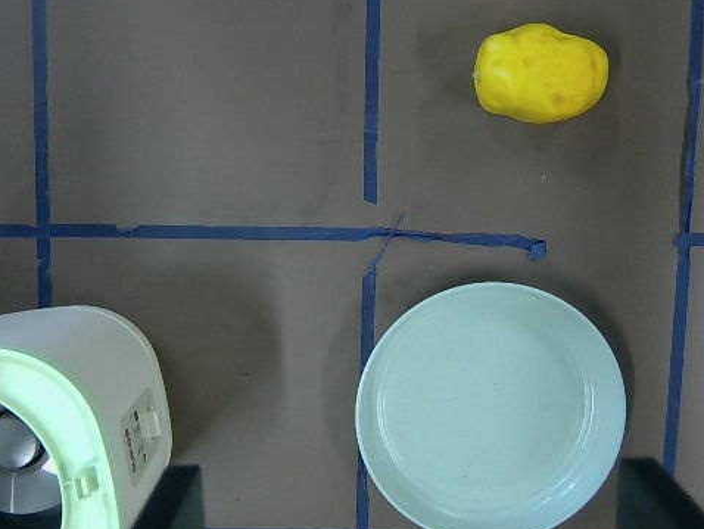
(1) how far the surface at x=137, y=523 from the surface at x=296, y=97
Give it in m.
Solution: roughly 0.409m
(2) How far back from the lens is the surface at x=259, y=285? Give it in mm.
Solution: roughly 520mm
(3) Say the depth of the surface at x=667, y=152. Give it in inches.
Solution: roughly 19.7in
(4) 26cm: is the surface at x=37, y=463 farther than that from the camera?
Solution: yes
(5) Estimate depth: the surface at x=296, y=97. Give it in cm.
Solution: roughly 49.7cm
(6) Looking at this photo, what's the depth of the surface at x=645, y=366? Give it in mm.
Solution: roughly 527mm
